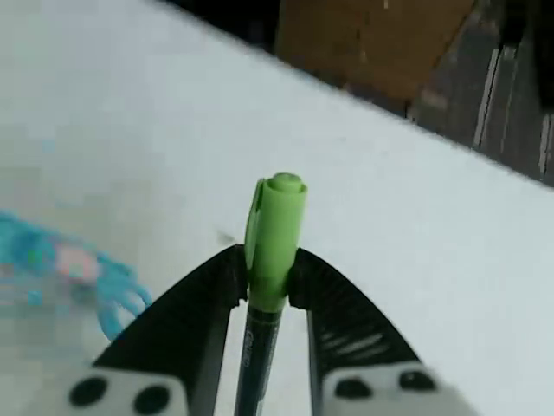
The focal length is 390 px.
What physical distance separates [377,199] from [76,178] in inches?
10.14

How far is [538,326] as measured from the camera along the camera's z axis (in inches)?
13.26

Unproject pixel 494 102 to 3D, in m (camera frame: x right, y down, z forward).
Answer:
(0.671, -0.339, 1.259)

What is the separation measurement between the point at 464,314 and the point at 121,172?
1.020 ft

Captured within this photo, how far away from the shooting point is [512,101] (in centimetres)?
127.3

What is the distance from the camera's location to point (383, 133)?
0.383 m

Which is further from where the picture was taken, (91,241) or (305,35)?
(305,35)

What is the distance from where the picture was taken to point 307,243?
1.089 feet

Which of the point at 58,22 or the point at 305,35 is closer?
the point at 58,22

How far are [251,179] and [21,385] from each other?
0.225 metres

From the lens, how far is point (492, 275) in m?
0.349

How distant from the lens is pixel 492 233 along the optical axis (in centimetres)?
36.5

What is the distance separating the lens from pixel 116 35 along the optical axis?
0.361m

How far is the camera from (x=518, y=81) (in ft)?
4.319

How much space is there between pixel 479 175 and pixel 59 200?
38.0 cm

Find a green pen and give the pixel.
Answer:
(275, 221)

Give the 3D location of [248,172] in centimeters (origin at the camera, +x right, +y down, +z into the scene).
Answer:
(-3.3, -3.1, 34.4)

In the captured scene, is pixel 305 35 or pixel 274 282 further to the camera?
pixel 305 35
